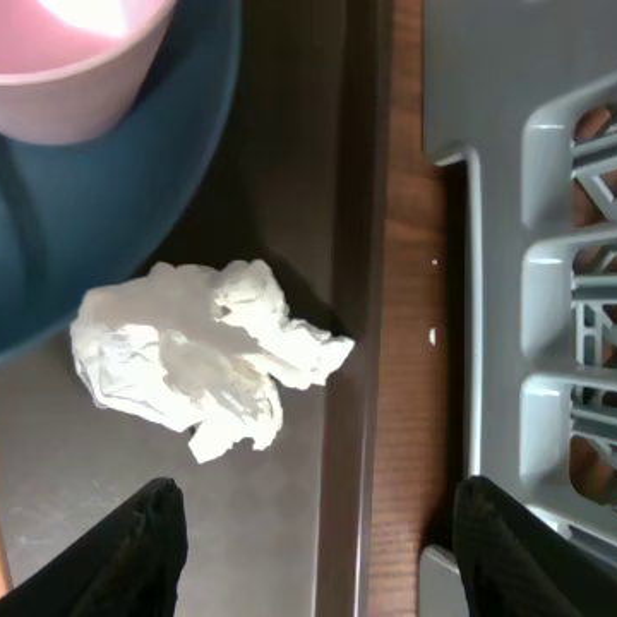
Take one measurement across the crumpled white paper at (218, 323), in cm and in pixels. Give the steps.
True span ≈ 5.7 cm
Edge pixels: (138, 415), (270, 266)
Apparent span = √((270 − 138)² + (415 − 266)²) = 199 px
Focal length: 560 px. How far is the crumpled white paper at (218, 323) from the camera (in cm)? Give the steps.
Depth = focal length × true span ÷ apparent span = 560 × 5.7 ÷ 199 = 16.0 cm
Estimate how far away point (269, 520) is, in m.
0.20
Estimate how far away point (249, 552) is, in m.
0.20
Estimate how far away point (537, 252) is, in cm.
16.7
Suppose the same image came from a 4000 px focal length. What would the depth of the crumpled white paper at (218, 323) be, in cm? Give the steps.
Depth = focal length × true span ÷ apparent span = 4000 × 5.7 ÷ 199 = 114.6 cm
